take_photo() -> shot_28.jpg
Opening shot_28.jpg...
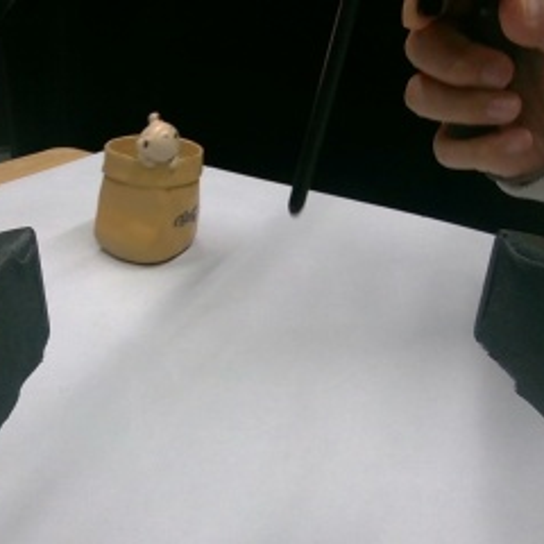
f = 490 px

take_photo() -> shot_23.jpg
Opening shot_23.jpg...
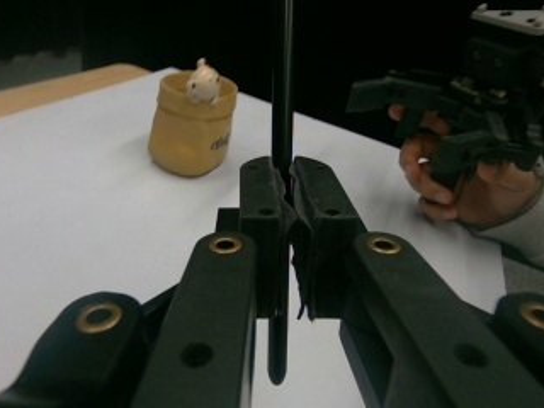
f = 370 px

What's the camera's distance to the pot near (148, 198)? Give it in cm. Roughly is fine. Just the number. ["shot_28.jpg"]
34
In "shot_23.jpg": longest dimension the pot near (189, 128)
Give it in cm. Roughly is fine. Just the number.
11
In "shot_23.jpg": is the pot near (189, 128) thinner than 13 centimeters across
yes
